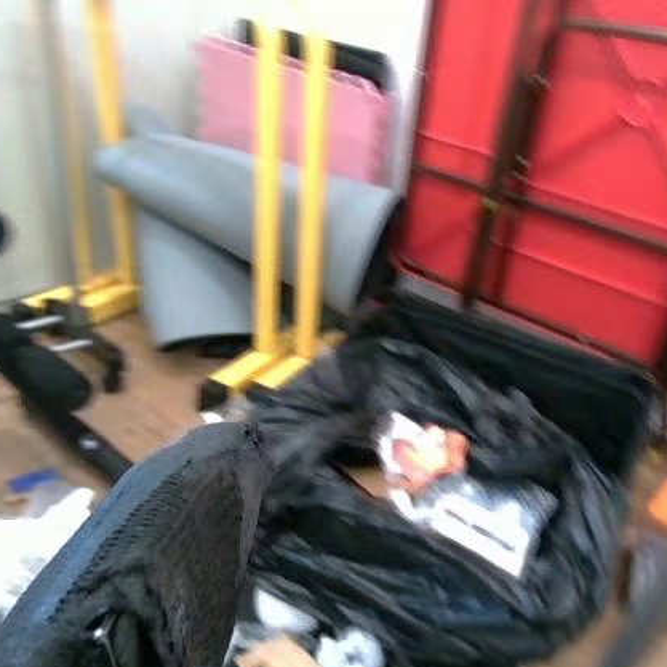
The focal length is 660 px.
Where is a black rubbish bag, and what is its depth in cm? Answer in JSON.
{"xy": [338, 552], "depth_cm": 84.0}
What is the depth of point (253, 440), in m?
0.101
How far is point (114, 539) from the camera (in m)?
0.068
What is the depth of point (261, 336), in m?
1.296
